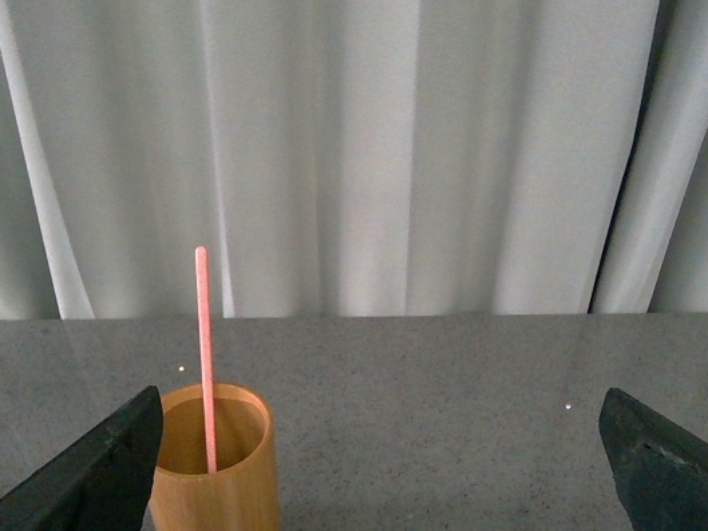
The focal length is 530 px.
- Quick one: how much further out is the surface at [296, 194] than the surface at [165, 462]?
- about 26.0 centimeters
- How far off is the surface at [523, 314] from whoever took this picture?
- about 65.8 centimeters
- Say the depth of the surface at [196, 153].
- about 57.5 centimeters
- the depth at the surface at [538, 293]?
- about 65.2 centimeters
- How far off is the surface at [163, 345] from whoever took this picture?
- about 58.8 centimeters
